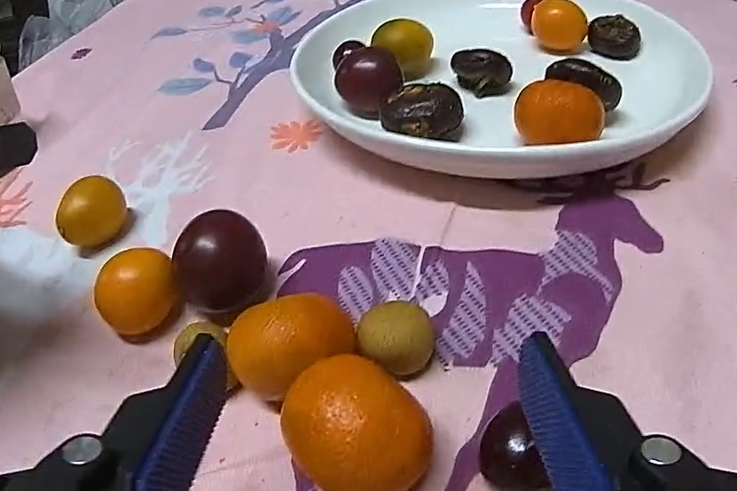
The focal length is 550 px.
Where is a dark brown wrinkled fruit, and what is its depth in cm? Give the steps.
Position in the image: (422, 109)
Endpoints: (381, 107), (463, 112)
Span in the image = √((463 − 381)² + (112 − 107)²) = 82 px
Physical span ≈ 4.1 cm
Depth = focal length × physical span / span in the image = 550 × 4.1 / 82 = 27.5 cm
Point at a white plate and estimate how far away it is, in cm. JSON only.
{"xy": [466, 13], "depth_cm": 40.4}
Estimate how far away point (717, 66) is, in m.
0.32
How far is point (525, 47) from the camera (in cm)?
36.2
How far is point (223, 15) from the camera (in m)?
0.52
